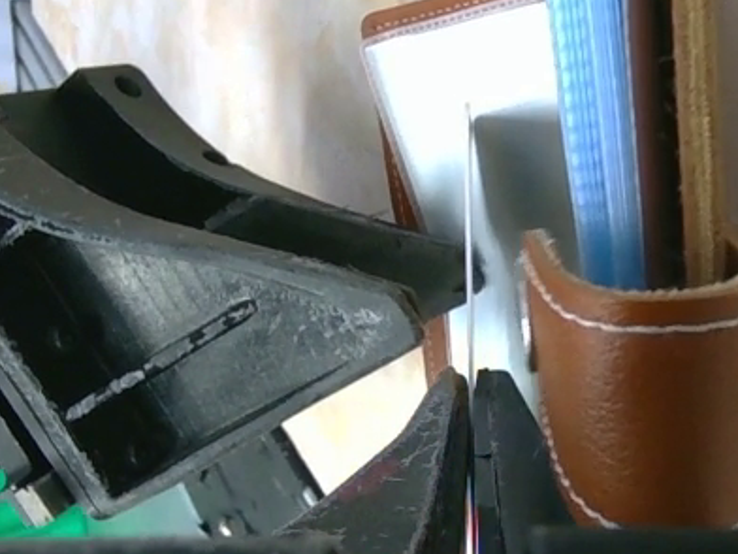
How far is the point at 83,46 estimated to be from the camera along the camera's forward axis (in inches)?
19.05

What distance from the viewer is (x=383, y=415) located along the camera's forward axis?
0.252m

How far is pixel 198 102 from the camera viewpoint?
341 millimetres

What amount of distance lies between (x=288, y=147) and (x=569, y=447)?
0.644ft

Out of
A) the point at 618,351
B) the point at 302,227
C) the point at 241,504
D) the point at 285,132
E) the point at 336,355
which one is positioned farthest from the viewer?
the point at 241,504

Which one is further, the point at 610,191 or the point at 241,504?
the point at 241,504

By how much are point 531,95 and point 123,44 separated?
31.3 centimetres

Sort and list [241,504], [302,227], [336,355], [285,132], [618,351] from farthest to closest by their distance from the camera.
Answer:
[241,504], [285,132], [302,227], [336,355], [618,351]

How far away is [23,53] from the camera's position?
2.056 feet

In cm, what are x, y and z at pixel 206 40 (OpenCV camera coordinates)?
(-6.0, -8.9, 32.0)

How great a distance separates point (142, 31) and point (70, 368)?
9.55 inches

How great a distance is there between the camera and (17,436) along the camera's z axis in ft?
0.634

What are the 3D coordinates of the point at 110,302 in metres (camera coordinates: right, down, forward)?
(-0.055, 0.005, 0.187)

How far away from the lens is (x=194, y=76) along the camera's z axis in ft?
1.110

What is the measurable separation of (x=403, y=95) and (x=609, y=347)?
0.101 m

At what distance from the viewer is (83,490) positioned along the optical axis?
0.189m

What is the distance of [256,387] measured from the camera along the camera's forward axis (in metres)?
0.178

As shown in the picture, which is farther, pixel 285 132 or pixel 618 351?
pixel 285 132

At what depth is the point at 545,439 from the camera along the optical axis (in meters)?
0.104

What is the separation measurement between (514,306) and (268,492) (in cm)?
20.3

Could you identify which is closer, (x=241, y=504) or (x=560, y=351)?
(x=560, y=351)

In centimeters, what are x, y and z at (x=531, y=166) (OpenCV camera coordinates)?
(3.2, -2.2, 15.7)
